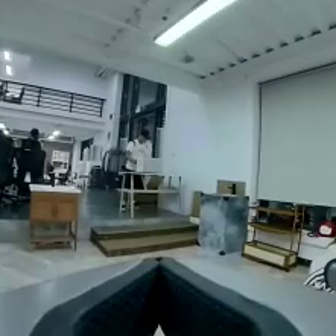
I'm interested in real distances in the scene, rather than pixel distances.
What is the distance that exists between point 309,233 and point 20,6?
4603mm

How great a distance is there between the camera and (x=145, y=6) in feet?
7.264

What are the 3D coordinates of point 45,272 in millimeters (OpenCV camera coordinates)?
(-1212, 1070, 2025)

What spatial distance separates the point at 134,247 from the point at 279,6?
337.3cm

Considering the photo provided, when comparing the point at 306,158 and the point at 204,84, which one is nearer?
the point at 306,158

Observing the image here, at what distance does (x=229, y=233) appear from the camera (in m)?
3.090

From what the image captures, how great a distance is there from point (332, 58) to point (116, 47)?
301.4cm

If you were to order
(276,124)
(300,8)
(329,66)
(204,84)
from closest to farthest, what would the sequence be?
(300,8), (329,66), (276,124), (204,84)

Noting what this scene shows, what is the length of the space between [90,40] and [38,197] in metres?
2.331

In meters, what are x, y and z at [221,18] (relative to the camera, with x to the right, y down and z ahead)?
(0.660, -1.781, 2.398)

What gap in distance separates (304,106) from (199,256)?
251.4 cm

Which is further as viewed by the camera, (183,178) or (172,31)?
(183,178)

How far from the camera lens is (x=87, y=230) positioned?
327.5 cm

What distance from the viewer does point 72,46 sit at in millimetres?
2874

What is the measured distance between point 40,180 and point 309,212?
13.247 ft

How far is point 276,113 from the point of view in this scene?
10.737 feet

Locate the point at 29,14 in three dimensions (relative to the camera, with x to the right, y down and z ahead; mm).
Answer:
(-1754, -1940, 2250)

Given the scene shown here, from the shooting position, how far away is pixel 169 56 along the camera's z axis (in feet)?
11.297

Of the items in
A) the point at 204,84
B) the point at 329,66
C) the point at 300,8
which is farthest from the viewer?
the point at 204,84

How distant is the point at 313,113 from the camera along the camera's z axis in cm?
281.7

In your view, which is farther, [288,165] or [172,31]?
[288,165]

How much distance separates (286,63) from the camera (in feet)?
9.507

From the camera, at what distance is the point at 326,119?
2.680 m
